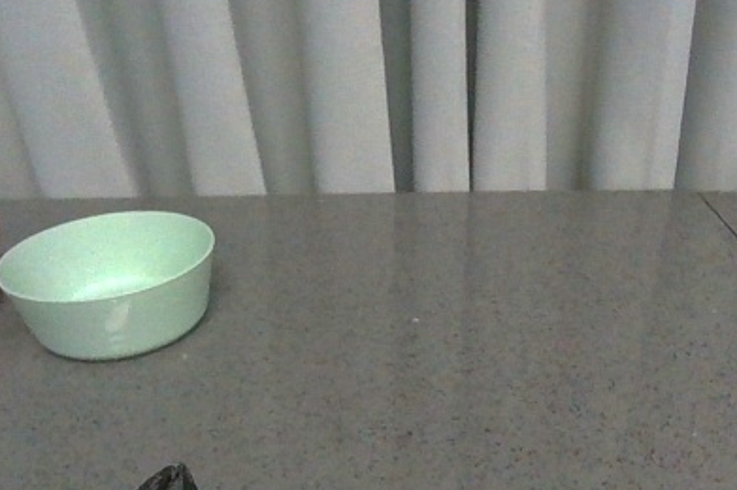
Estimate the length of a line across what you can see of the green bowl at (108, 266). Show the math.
True size: about 9.8 cm
Edges: (15, 302), (210, 270)
Size in pixels = sqrt((210 - 15)^2 + (302 - 270)^2) = 198 px
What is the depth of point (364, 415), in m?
0.364
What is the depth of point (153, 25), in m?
0.577
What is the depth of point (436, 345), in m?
0.419
